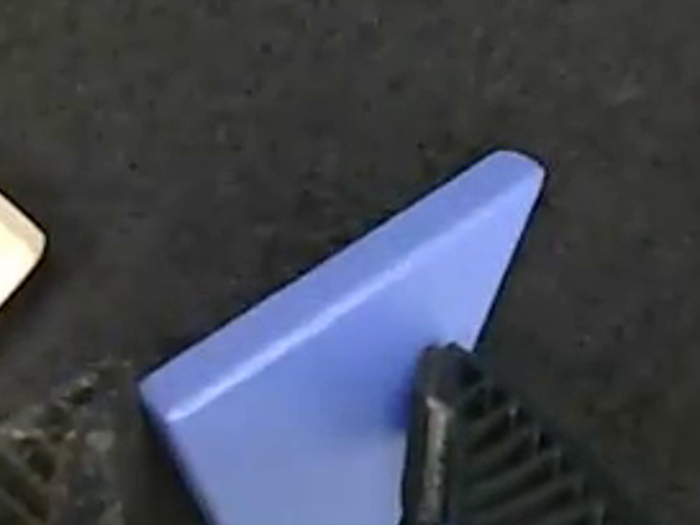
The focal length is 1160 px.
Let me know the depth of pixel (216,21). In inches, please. 4.6 inches
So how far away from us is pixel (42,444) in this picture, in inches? 4.4 inches
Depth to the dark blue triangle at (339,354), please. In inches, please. 4.9 inches
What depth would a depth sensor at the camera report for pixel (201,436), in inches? 4.7 inches
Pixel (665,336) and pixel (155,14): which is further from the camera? Pixel (665,336)
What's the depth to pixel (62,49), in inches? 4.5 inches
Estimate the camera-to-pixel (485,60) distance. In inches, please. 4.9 inches
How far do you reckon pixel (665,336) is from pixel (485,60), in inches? 1.6 inches
